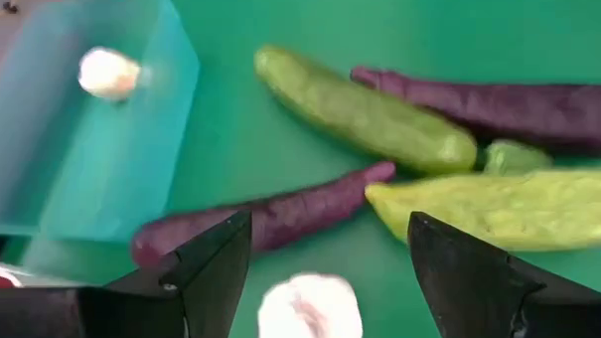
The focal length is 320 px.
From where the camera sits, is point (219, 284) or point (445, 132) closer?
point (219, 284)

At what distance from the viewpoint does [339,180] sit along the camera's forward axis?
0.188 m

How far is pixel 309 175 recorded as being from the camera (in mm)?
225

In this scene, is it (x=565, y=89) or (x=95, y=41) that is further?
(x=95, y=41)

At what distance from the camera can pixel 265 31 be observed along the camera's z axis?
28.7cm

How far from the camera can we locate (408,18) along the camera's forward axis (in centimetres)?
25.6

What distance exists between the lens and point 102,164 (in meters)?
0.265

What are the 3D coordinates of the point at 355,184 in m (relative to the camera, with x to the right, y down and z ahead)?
(0.031, 0.009, 0.184)

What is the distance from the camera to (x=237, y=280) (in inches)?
3.46

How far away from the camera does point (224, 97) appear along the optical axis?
0.269 m

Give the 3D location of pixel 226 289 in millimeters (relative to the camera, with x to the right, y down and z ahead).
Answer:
(-18, 30, 80)

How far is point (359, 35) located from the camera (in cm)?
26.1

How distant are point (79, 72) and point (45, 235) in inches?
5.85

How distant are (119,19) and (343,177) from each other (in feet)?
0.775

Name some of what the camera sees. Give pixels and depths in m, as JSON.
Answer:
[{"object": "white garlic", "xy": [309, 306], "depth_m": 0.164}]

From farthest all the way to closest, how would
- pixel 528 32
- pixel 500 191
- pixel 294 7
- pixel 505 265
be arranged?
pixel 294 7 > pixel 528 32 > pixel 500 191 > pixel 505 265

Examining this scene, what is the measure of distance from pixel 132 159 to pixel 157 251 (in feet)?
0.196

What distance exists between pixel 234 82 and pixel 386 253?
0.182 meters
